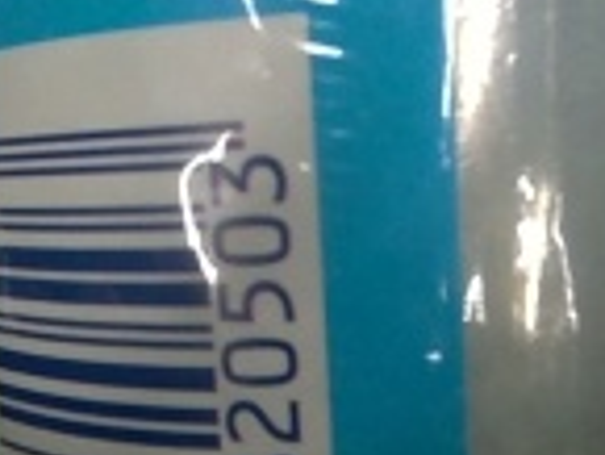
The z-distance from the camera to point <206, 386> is 6.5 cm.
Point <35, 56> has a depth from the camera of 6.7 cm.
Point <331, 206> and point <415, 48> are 1.2 cm apart.
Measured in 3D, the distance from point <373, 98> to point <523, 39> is 1.2 cm.
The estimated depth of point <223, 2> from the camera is 6.3 cm.
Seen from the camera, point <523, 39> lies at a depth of 6.7 cm.
